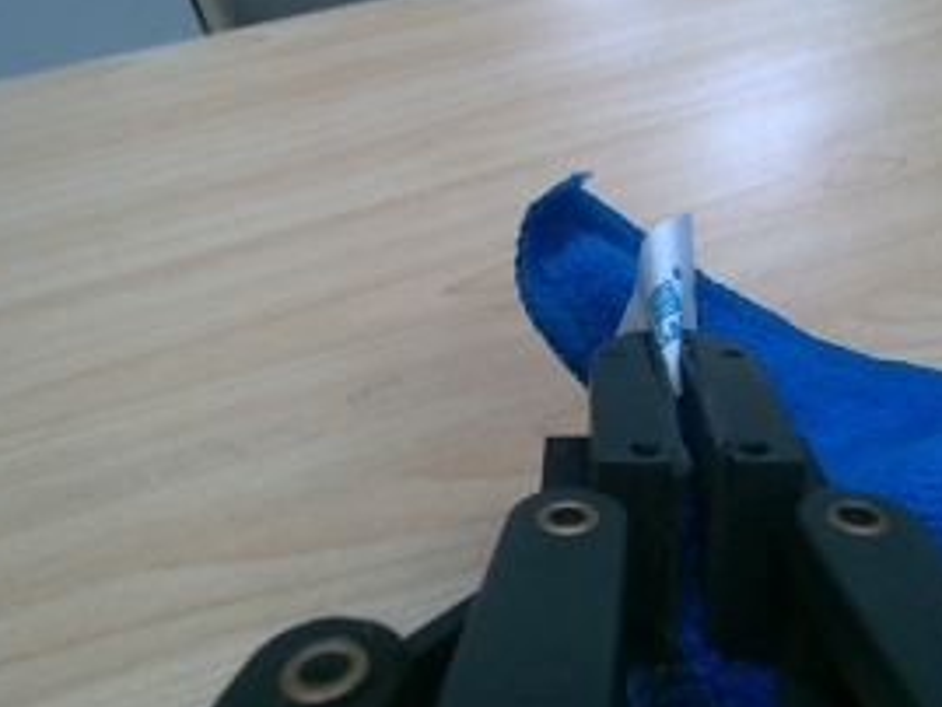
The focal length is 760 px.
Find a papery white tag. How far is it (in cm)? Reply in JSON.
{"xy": [663, 309], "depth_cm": 12.5}
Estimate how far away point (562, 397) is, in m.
0.195
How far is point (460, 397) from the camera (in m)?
0.196
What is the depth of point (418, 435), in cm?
18.9
